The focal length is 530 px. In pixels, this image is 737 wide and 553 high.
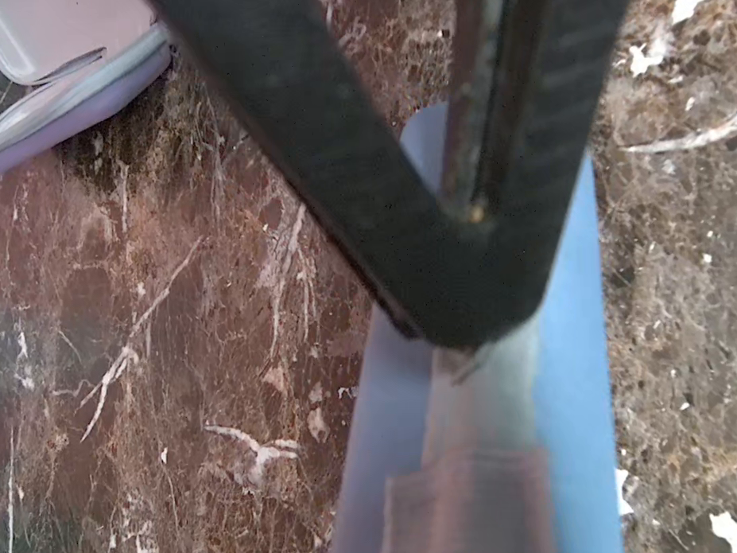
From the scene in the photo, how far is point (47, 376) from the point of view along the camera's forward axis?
42.5 cm

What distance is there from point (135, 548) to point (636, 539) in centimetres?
30.8

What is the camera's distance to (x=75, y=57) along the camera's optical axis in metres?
0.42

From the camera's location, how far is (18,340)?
45.1 centimetres

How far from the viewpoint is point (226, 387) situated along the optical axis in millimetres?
323

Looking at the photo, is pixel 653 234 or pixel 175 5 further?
pixel 653 234

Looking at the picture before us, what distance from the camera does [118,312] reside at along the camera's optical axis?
0.38 metres

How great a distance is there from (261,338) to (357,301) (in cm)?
6.7

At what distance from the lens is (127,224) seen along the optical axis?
1.264 ft

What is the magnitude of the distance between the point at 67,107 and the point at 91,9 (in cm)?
12.3

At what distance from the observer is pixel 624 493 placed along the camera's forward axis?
19.7 cm

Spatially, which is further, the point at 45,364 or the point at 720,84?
the point at 45,364

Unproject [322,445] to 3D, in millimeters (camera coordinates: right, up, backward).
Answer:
(-22, -83, -281)

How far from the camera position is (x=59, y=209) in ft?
1.42

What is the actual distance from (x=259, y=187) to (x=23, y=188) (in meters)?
0.25

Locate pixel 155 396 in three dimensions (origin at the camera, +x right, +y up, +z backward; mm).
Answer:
(-132, -72, -358)

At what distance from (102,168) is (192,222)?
0.10 m

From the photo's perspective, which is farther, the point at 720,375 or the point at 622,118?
the point at 622,118

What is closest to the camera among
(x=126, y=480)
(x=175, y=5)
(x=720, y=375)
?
(x=175, y=5)

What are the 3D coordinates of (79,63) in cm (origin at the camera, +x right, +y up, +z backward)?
(-20.3, 14.2, -42.2)

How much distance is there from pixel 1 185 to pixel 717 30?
0.52 meters

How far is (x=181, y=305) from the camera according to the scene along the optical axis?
1.146ft

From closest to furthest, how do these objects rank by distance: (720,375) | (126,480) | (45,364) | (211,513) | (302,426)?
(720,375) < (302,426) < (211,513) < (126,480) < (45,364)
